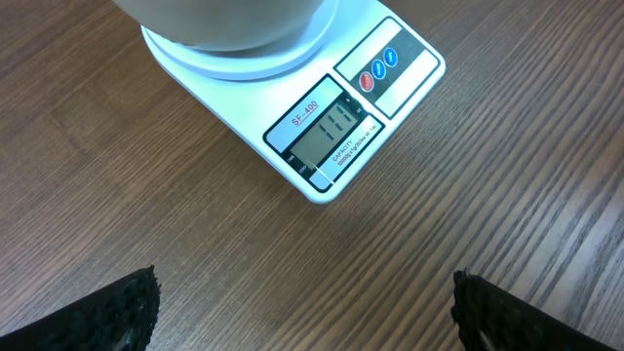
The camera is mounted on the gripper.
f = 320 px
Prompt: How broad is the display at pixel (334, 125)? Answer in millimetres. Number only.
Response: 20

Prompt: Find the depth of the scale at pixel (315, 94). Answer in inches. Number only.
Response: 8.6

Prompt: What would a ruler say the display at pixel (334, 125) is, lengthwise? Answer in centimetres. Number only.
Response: 4.9

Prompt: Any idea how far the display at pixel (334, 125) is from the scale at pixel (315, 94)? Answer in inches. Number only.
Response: 1.0

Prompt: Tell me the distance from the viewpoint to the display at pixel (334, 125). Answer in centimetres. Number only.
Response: 21.5

